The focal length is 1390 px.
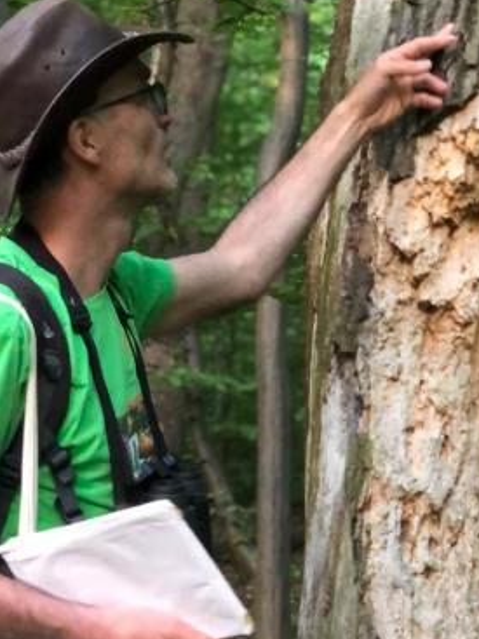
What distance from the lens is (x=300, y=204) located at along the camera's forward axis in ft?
9.15

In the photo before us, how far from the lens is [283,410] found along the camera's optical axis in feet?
20.0

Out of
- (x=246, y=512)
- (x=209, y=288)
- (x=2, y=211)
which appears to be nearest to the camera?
(x=2, y=211)

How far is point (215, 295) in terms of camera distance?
291 cm

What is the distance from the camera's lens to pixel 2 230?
401 cm

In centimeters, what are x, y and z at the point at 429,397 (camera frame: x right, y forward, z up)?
(37, 276, -16)

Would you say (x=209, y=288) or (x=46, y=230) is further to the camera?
(x=209, y=288)

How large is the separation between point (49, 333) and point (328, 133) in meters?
0.80

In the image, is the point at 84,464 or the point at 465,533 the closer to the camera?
the point at 84,464

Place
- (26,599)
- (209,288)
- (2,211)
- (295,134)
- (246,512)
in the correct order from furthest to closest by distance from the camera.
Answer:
(246,512)
(295,134)
(209,288)
(2,211)
(26,599)

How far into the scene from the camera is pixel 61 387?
2.18 meters

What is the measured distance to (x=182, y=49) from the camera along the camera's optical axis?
818cm

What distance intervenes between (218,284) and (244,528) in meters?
5.77

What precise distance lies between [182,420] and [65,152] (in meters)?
5.00

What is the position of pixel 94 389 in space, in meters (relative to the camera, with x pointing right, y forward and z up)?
(-0.24, 2.27, -0.11)

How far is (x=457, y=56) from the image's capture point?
268cm

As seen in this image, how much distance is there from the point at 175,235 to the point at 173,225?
1.63 ft

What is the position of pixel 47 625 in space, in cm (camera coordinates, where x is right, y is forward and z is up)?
(-29, 206, -46)

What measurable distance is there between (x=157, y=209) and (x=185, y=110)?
111 cm

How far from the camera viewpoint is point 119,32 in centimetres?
251

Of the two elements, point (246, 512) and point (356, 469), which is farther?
point (246, 512)

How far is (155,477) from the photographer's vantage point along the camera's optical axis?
234cm

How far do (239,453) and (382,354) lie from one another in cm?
874
